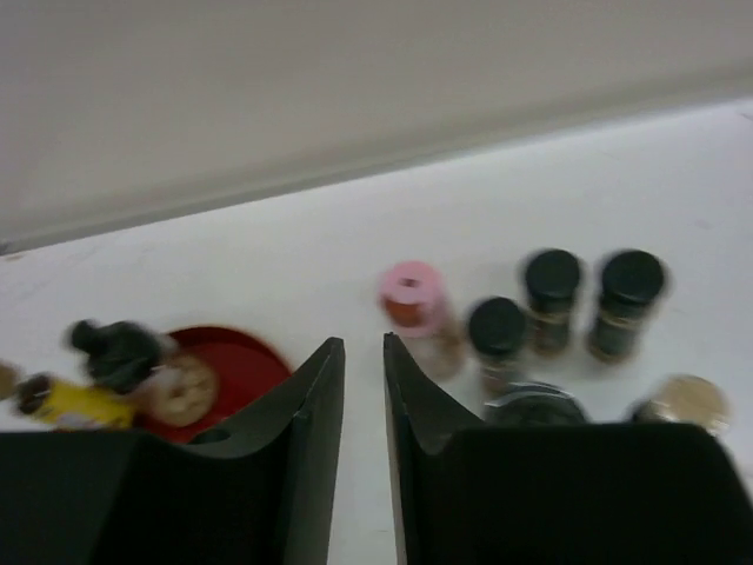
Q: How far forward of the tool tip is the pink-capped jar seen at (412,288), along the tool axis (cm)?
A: It's 12.6 centimetres.
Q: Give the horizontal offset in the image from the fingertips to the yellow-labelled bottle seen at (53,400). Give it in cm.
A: Best guess: 26.0 centimetres left.
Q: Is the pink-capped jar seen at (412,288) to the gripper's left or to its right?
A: Hmm, right.
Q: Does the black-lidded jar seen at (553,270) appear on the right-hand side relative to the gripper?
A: yes
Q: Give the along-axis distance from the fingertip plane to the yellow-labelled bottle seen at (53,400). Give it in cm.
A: I'd say 9.0 centimetres.
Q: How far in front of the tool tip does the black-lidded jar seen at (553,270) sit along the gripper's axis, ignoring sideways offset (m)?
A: 0.122 metres in the pointing direction.
